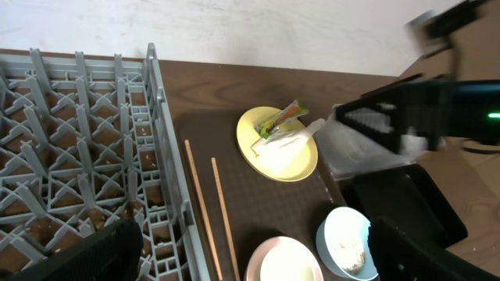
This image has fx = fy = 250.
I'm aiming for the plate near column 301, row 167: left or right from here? right
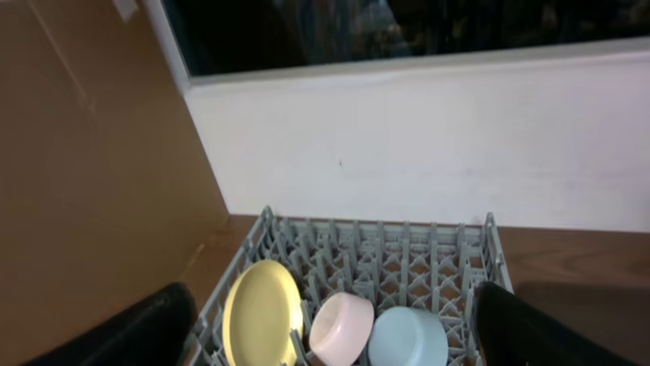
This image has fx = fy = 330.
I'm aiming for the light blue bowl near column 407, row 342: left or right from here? right
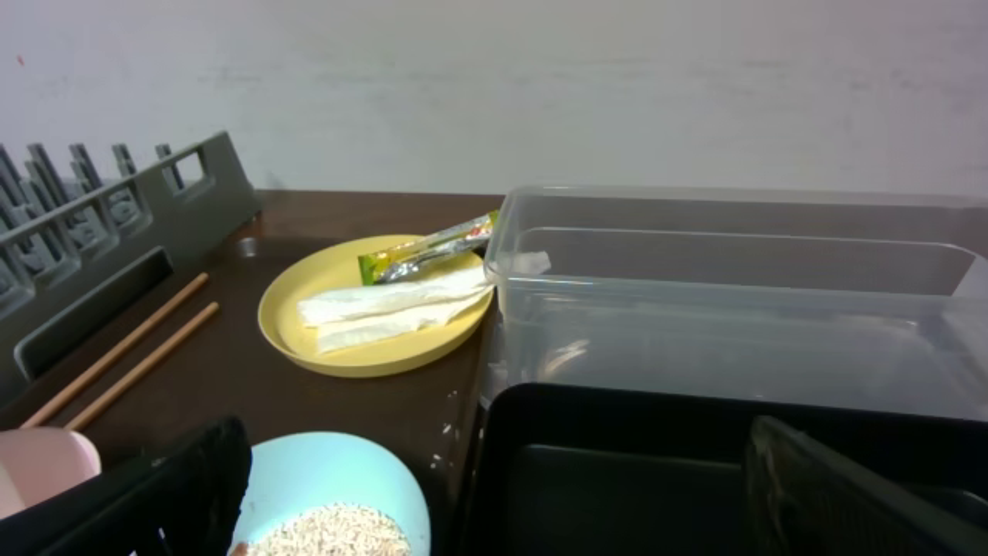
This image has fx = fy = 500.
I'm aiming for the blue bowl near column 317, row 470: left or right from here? left
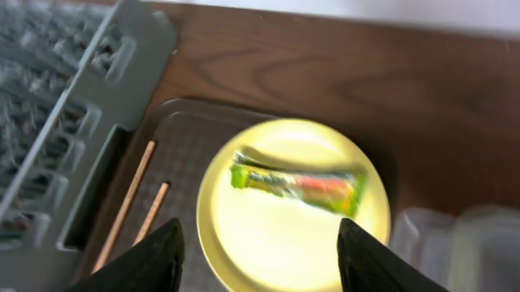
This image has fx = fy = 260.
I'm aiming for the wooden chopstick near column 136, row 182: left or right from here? left
